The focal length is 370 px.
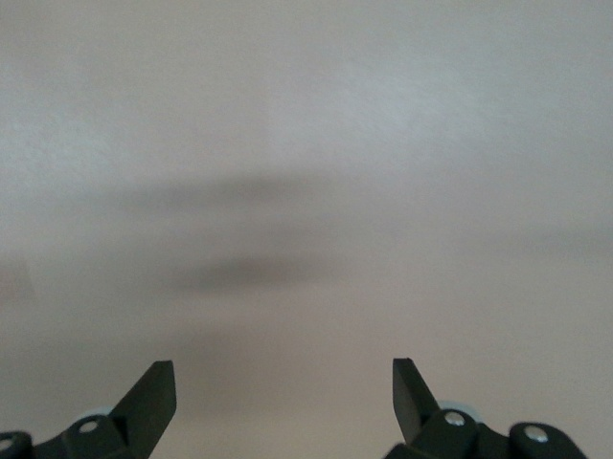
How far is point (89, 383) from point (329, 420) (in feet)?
1.033

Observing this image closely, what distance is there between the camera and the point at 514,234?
413 mm

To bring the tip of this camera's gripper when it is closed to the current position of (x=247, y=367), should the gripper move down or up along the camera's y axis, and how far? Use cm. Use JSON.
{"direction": "down", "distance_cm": 11.2}

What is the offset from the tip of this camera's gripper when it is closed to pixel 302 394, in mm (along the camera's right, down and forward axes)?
(2, 148, 304)

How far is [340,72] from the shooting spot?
1.263 feet

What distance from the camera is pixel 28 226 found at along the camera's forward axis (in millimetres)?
436

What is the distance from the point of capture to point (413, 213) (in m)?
0.413

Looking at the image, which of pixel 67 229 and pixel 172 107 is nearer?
pixel 172 107

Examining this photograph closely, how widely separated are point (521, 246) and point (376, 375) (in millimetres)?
229

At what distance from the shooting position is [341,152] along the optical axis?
402 millimetres

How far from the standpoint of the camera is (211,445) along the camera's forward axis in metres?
0.489

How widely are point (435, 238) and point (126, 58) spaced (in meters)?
0.389

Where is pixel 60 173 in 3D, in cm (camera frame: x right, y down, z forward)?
(-28.4, -6.6, 42.1)

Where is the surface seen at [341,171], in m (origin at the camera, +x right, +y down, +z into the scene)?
(0.036, -0.065, 0.407)

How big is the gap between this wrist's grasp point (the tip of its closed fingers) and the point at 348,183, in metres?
0.275

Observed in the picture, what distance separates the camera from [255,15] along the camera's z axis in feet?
1.237

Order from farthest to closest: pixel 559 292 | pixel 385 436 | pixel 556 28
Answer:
1. pixel 385 436
2. pixel 559 292
3. pixel 556 28

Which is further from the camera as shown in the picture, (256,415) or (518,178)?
(256,415)

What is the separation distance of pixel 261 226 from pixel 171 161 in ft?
0.405

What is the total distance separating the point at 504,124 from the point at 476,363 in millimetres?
281

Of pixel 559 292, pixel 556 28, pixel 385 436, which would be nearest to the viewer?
pixel 556 28

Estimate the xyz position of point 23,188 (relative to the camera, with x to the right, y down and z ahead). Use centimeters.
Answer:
(-33.2, -4.9, 42.6)

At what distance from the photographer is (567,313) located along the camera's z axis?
1.410 ft

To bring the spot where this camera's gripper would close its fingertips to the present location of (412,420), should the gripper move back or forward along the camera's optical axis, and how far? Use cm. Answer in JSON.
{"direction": "back", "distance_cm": 4.2}

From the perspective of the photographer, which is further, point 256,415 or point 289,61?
point 256,415

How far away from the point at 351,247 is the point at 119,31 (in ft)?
1.117

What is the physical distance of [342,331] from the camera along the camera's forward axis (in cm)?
44.8
